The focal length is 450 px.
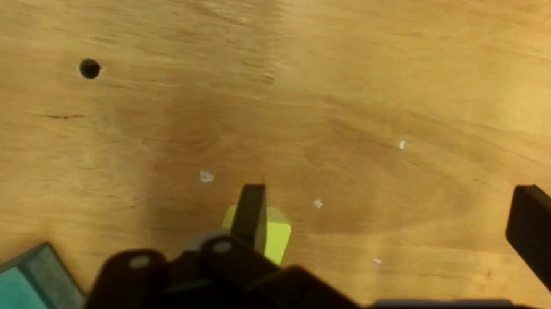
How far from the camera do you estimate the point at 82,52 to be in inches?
9.08

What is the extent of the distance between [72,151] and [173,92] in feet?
0.187

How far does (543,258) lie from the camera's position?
0.434ft

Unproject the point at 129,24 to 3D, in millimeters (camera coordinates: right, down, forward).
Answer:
(-72, -65, 232)

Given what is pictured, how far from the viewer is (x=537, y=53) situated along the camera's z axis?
0.850 ft

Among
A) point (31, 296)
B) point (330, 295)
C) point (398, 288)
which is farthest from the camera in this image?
point (398, 288)

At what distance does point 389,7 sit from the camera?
0.247 metres

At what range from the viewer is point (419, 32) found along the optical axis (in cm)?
25.0

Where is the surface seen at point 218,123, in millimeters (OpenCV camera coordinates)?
(-29, -16, 240)

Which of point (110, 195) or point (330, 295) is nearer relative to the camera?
point (330, 295)

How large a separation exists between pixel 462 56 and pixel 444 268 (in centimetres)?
12.6

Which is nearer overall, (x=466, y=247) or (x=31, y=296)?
(x=31, y=296)

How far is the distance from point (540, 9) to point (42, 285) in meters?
0.304

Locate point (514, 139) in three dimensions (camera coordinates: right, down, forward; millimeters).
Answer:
(144, -9, 262)

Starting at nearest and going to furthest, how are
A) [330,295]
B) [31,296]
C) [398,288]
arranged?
1. [330,295]
2. [31,296]
3. [398,288]

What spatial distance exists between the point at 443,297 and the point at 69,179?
219 mm

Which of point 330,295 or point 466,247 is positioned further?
point 466,247

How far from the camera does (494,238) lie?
0.871 feet

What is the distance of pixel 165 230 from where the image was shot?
0.789ft

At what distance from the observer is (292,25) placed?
24.1 centimetres

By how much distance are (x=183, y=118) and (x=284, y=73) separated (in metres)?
0.057

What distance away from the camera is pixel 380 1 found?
246 mm

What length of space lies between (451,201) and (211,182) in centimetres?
14.0
